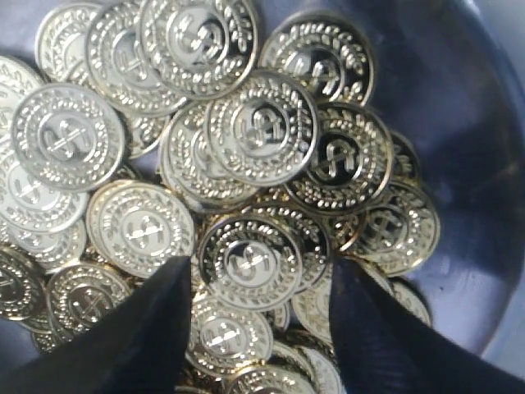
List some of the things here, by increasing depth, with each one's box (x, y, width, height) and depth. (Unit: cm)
dark blue bowl: [0, 0, 525, 372]; 11.1 cm
gold coin: [391, 132, 30, 54]; 12.0 cm
gold coin: [352, 181, 88, 96]; 12.5 cm
gold coin: [325, 211, 42, 44]; 12.7 cm
gold coin: [198, 214, 105, 97]; 13.1 cm
gold coin: [291, 264, 41, 80]; 13.8 cm
gold coin: [264, 302, 27, 30]; 14.1 cm
gold coin: [186, 296, 87, 82]; 14.2 cm
gold coin: [267, 341, 49, 43]; 14.3 cm
gold coin: [298, 346, 47, 48]; 14.3 cm
gold coin: [47, 263, 84, 73]; 14.3 cm
gold coin: [284, 328, 52, 35]; 14.4 cm
gold coin: [0, 247, 45, 74]; 14.8 cm
gold coin: [19, 310, 33, 25]; 15.2 cm

